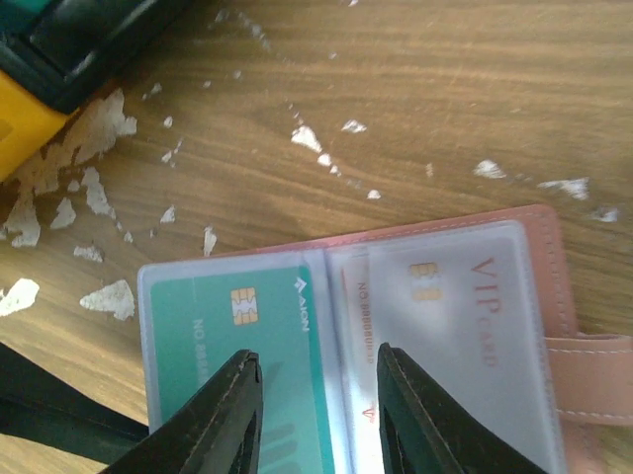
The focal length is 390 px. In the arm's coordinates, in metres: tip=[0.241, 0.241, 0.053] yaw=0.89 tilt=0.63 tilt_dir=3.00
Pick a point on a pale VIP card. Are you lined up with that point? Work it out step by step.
Pale VIP card: pixel (464, 305)
Going straight down, the gripper lands at: (354, 346)
Gap right in the image ≈ 0.034 m
Gap up in the image ≈ 0.015 m
Image right, in the arm's axes = (cos(yaw), sin(yaw)) = (cos(0.89), sin(0.89)) = (0.629, 0.777)
Image up, in the arm's axes = (-sin(yaw), cos(yaw)) = (-0.777, 0.629)
Move = gap right × image right + gap up × image up = 0.034 × (0.629, 0.777) + 0.015 × (-0.777, 0.629) = (0.010, 0.036) m
Target = tip + move = (0.241, 0.241) + (0.010, 0.036) = (0.251, 0.277) m
Length of the move = √(0.010² + 0.036²) = 0.037 m
Lined up (within 0.02 m)? 0.037 ≥ 0.02, so no
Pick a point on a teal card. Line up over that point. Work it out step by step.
Teal card: pixel (267, 337)
Going straight down, the gripper lands at: (354, 346)
Gap right in the image ≈ -0.022 m
Gap up in the image ≈ 0.005 m
Image right, in the arm's axes = (cos(yaw), sin(yaw)) = (cos(0.89), sin(0.89)) = (0.629, 0.777)
Image up, in the arm's axes = (-sin(yaw), cos(yaw)) = (-0.777, 0.629)
Move = gap right × image right + gap up × image up = -0.022 × (0.629, 0.777) + 0.005 × (-0.777, 0.629) = (-0.018, -0.014) m
Target = tip + move = (0.241, 0.241) + (-0.018, -0.014) = (0.223, 0.227) m
Length of the move = √((-0.018)² + (-0.014)²) = 0.023 m
Already lined up (within 0.02 m)? 0.023 ≥ 0.02, so no
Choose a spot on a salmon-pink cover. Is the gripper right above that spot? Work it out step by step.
Salmon-pink cover: pixel (550, 257)
Going straight down, the gripper lands at: (354, 346)
Gap right in the image ≈ 0.059 m
Gap up in the image ≈ 0.029 m
Image right, in the arm's axes = (cos(yaw), sin(yaw)) = (cos(0.89), sin(0.89)) = (0.629, 0.777)
Image up, in the arm's axes = (-sin(yaw), cos(yaw)) = (-0.777, 0.629)
Move = gap right × image right + gap up × image up = 0.059 × (0.629, 0.777) + 0.029 × (-0.777, 0.629) = (0.015, 0.064) m
Target = tip + move = (0.241, 0.241) + (0.015, 0.064) = (0.256, 0.305) m
Length of the move = √(0.015² + 0.064²) = 0.066 m
Lined up (within 0.02 m)? 0.066 ≥ 0.02, so no
